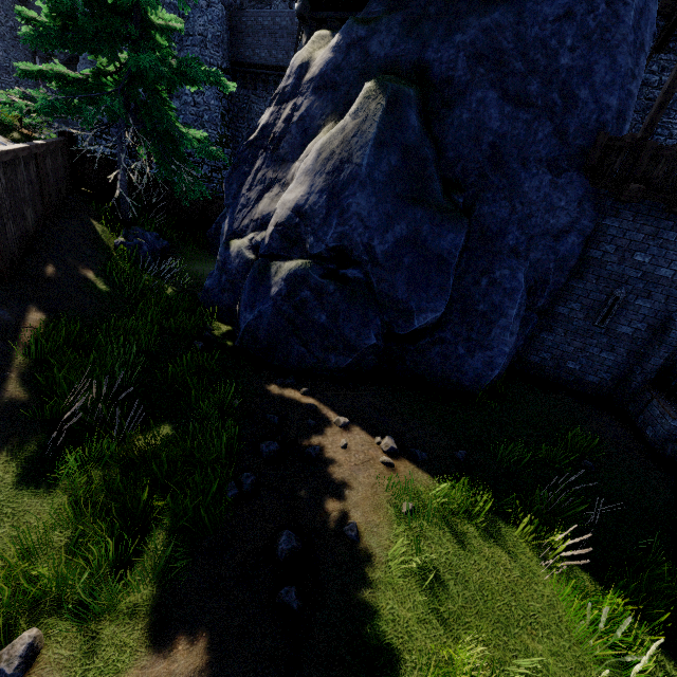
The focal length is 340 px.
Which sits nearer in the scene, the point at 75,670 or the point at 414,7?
the point at 75,670

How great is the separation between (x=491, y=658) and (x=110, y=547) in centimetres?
401

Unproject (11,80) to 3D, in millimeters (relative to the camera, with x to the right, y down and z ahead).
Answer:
(-25782, -20284, 26656)

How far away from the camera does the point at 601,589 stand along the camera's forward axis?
432 cm

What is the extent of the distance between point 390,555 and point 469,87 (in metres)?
9.29

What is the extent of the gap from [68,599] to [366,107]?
8.91m

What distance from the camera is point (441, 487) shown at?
496 cm

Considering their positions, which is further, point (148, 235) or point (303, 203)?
point (148, 235)

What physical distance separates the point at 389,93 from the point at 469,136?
2.03 meters

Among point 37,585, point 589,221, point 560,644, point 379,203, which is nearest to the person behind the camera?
point 37,585

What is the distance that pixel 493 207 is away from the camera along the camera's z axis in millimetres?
7531

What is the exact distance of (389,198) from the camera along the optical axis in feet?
22.9

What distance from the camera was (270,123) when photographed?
941cm

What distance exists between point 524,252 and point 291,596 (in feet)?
25.6

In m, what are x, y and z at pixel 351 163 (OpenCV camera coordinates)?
(0.27, -3.60, 6.97)

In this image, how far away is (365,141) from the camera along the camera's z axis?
6.93 m

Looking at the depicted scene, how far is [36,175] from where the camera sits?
287 inches

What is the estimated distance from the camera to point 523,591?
160 inches

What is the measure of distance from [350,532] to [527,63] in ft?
32.0

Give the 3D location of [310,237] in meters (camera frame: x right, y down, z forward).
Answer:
(-0.59, -2.11, 7.08)

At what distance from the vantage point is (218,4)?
19.9m

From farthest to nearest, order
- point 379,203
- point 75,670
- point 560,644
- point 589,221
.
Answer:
1. point 589,221
2. point 379,203
3. point 560,644
4. point 75,670

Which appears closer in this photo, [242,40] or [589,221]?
[589,221]
